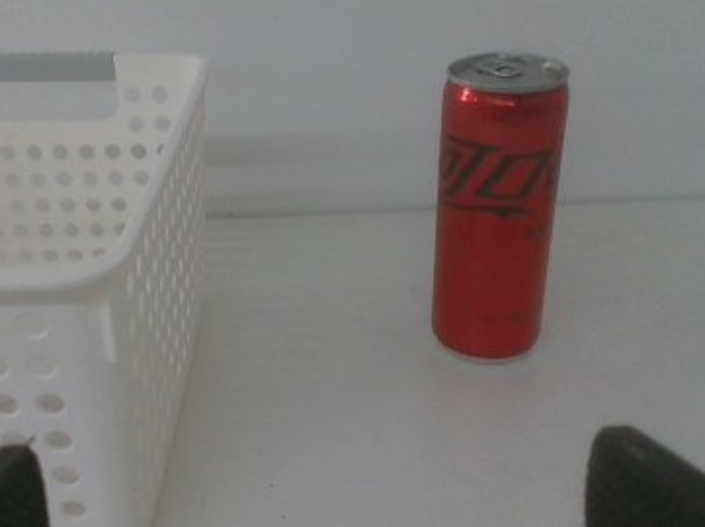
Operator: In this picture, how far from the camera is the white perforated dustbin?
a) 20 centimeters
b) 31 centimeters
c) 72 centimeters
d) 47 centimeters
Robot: b) 31 centimeters
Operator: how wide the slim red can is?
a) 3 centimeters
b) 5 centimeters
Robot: b) 5 centimeters
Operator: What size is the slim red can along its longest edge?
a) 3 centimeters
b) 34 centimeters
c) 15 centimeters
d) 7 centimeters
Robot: c) 15 centimeters
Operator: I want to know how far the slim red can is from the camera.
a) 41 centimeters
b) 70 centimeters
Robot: a) 41 centimeters
